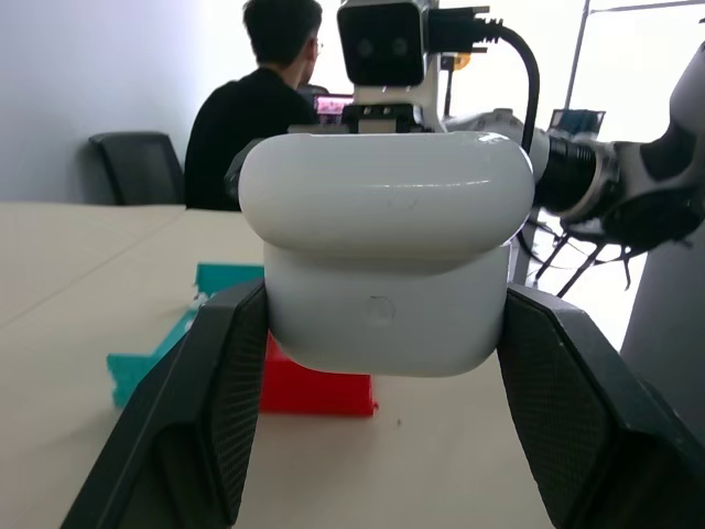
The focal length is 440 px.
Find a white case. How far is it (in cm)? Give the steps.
Pixel: (384, 254)
Endpoints: (265, 255), (508, 253)
Span in pixels = √((508 - 265)² + (255 - 253)²) = 243 px
Actual span ≈ 4.9 cm
Distance = focal length × actual span / span in pixels = 440 × 4.9 / 243 = 8.9 cm
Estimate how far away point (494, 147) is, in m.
0.08
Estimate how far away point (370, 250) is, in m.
0.08
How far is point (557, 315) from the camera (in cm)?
7.5
